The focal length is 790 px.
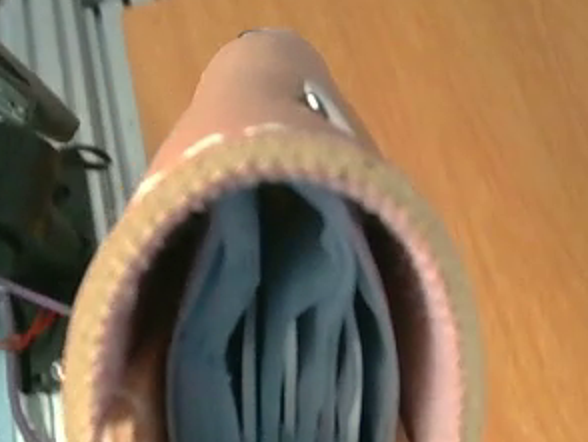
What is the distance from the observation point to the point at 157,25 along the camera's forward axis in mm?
695

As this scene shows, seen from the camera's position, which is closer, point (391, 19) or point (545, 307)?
point (545, 307)

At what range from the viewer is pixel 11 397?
55.0cm

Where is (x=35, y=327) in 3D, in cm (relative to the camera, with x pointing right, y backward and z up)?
(-18.5, -55.6, -7.6)

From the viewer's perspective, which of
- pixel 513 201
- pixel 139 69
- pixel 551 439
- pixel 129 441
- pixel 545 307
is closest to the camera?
pixel 129 441

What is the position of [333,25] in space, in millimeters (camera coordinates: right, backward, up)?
(32, -653, 160)

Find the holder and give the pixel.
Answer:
(125, 435)

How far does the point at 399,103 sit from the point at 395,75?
0.027 meters

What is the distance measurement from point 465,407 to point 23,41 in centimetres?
72.7

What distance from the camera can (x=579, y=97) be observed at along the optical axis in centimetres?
57.5

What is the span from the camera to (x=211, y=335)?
0.211 ft

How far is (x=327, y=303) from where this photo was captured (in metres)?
0.065

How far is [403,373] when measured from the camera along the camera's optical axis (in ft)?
0.219

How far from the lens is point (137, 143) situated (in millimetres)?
642

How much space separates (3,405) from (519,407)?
0.352m

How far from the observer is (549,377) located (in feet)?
1.598

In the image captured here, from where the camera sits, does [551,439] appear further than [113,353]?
Yes
